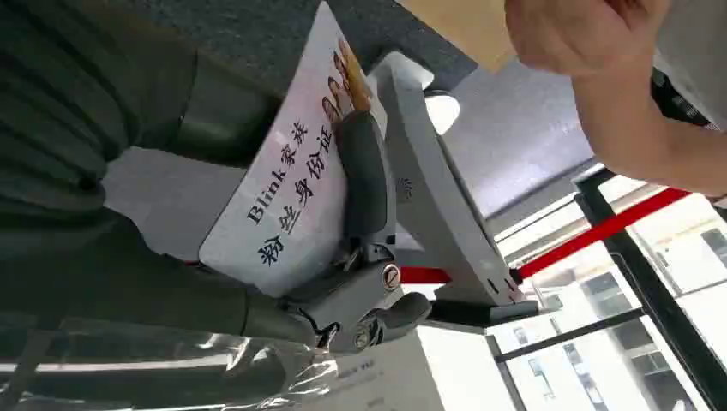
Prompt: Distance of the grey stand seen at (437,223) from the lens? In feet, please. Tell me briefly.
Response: 3.8 feet from the camera.

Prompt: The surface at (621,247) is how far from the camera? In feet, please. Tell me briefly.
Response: About 9.3 feet.

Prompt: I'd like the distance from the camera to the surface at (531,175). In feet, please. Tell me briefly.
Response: Approximately 9.5 feet.

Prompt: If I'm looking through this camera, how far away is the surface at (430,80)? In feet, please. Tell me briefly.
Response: I'd estimate 5.1 feet.

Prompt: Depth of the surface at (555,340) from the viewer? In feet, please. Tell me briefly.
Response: I'd say 10.7 feet.

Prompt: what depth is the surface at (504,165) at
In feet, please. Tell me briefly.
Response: The surface at (504,165) sits about 8.4 feet away.

